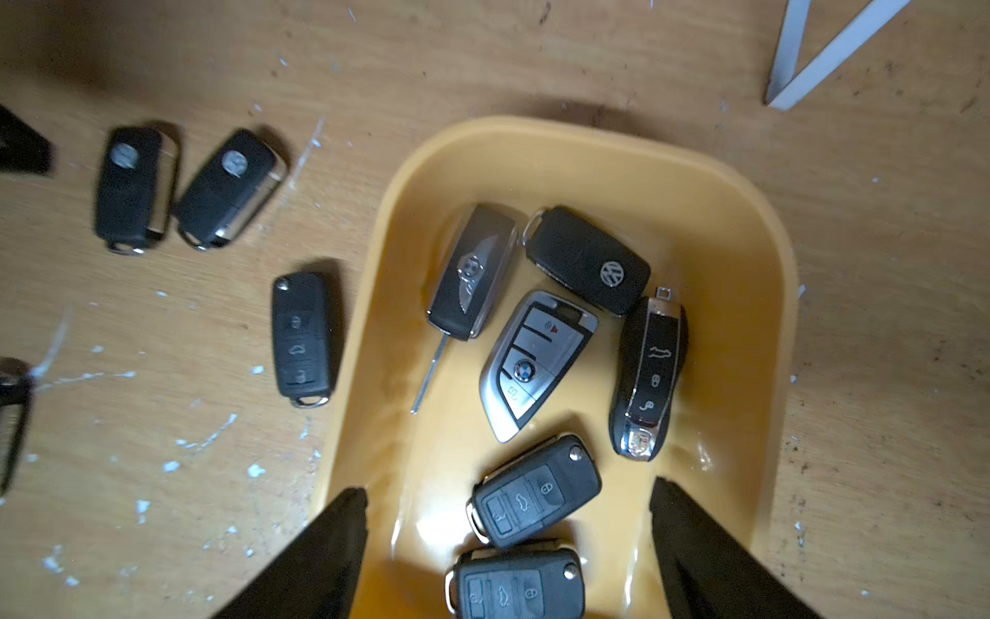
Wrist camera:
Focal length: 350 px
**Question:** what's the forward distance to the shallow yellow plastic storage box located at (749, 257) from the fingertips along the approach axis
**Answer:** Around 7.7 centimeters

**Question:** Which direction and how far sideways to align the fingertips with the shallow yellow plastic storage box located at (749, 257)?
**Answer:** Right: 10.3 centimeters

